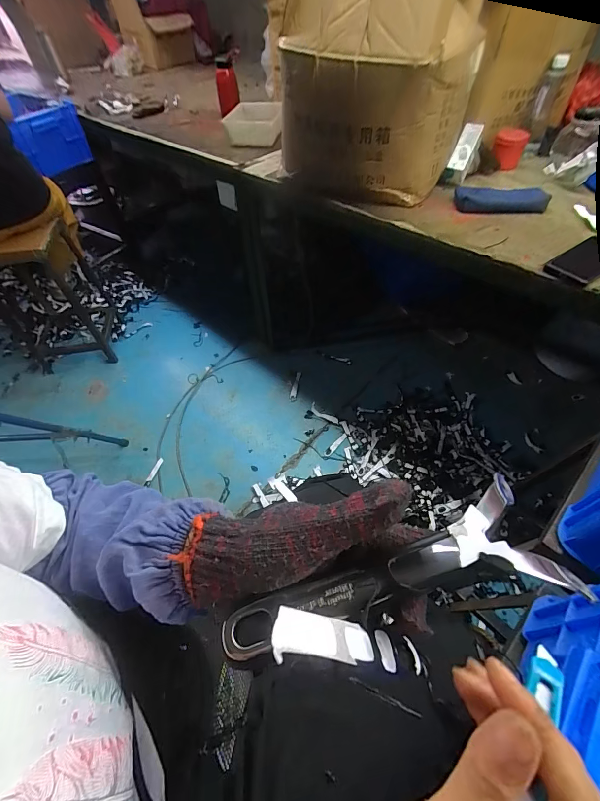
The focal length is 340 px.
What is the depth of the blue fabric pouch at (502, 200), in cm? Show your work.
Opposite edges: (453, 199), (550, 201)
Real size ≈ 22.3 cm
Size in the image = √((550 − 453)² + (201 − 199)²) = 97 px
Depth = focal length × real size / size in the image = 340 × 22.3 / 97 = 78.2 cm
